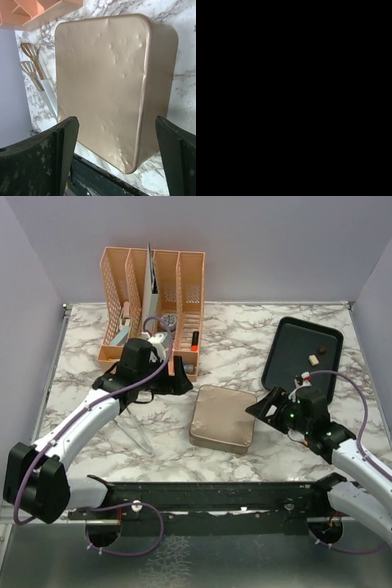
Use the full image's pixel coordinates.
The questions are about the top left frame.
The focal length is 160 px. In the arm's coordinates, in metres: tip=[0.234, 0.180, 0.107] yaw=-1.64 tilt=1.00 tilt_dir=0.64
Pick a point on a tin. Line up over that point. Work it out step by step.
Tin: pixel (109, 81)
Going straight down, the gripper lands at: (137, 113)
Error right in the picture ~ -0.041 m
Error up in the picture ~ 0.032 m
Picture right, in the arm's axes = (cos(yaw), sin(yaw)) = (cos(-1.64), sin(-1.64)) = (-0.069, -0.998)
Picture up, in the arm's axes = (-sin(yaw), cos(yaw)) = (0.998, -0.069)
Move = error right * picture right + error up * picture up = -0.041 * (-0.069, -0.998) + 0.032 * (0.998, -0.069) = (0.035, 0.039) m
Goal = tip + move = (0.234, 0.180) + (0.035, 0.039) = (0.269, 0.219) m
Length of the move = sqrt(0.035**2 + 0.039**2) = 0.052 m
Lined up to begin with (within 0.02 m)? 0.052 >= 0.02, so no
